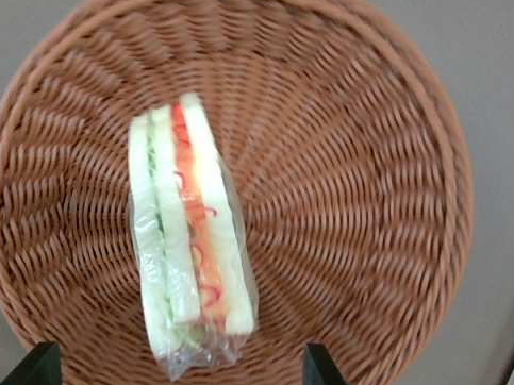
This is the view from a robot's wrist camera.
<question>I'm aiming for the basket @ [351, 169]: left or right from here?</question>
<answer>My answer: right.</answer>
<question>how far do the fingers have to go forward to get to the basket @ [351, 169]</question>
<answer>Approximately 12.8 centimeters.</answer>
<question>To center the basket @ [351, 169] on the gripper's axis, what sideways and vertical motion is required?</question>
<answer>The gripper should go 10.5 centimeters to the right and 6.4 centimeters up.</answer>
